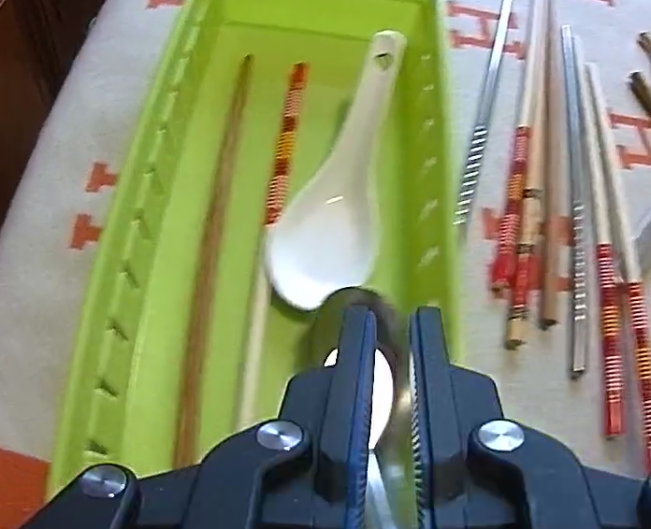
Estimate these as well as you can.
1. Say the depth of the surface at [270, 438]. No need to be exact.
9 cm
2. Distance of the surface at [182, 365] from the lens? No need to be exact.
21 cm
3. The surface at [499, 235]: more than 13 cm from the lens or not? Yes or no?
Yes
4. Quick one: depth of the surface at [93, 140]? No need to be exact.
25 cm
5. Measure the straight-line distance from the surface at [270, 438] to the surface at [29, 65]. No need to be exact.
48 cm
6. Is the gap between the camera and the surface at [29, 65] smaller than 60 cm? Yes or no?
Yes
